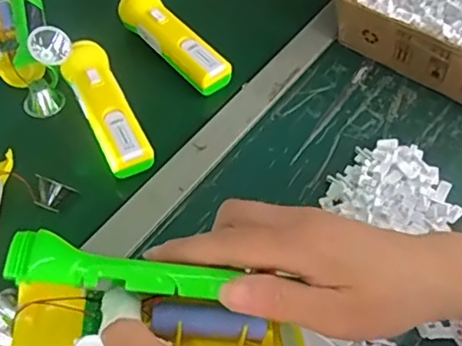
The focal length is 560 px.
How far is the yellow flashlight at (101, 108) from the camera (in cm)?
57.7
